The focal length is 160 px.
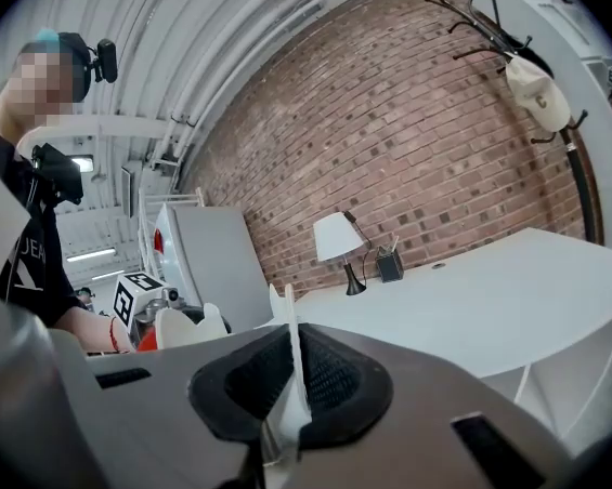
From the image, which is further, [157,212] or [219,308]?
[157,212]

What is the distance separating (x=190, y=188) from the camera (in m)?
1.822

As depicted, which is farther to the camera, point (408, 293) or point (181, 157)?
point (181, 157)

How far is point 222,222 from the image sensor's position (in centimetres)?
103.4

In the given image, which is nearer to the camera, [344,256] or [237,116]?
[344,256]

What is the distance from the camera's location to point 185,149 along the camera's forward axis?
1397mm

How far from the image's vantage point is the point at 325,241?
685 mm

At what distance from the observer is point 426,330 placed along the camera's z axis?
313 mm

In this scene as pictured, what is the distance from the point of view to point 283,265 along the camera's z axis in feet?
3.790

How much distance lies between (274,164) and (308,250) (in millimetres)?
623

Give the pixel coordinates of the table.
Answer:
(490, 294)

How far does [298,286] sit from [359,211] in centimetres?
63.9

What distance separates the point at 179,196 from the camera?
137.0 cm

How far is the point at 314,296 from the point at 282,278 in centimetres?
36.2

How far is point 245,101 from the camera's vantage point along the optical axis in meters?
1.071

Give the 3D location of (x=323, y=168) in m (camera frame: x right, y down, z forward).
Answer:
(0.100, -0.429, 0.868)

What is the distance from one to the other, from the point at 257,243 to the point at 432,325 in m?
1.187

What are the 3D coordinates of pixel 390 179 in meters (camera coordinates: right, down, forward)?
(0.403, -0.309, 0.703)
